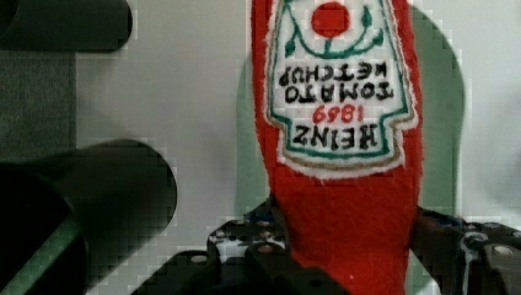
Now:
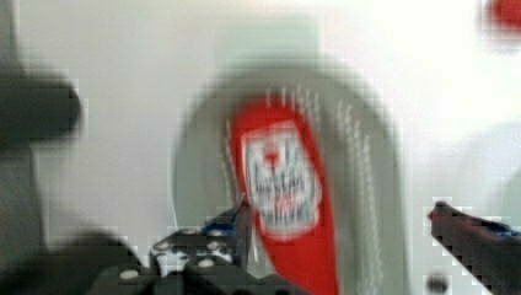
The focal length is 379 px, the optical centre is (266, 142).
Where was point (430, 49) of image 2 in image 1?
hidden
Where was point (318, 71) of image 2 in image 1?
hidden
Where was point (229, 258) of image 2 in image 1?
on the gripper
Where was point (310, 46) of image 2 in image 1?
hidden
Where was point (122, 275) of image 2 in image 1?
on the gripper
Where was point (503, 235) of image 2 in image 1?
on the gripper
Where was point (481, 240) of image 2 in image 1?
on the gripper
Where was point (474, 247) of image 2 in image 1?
on the gripper
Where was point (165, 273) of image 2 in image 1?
on the gripper
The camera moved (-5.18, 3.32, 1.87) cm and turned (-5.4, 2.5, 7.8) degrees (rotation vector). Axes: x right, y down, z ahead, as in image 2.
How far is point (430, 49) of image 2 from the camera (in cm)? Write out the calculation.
Same point in image 1: hidden, so can't triangulate
Depth ~ 34.0 cm
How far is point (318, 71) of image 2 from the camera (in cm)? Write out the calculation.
Same point in image 1: hidden, so can't triangulate
Depth ~ 32.8 cm
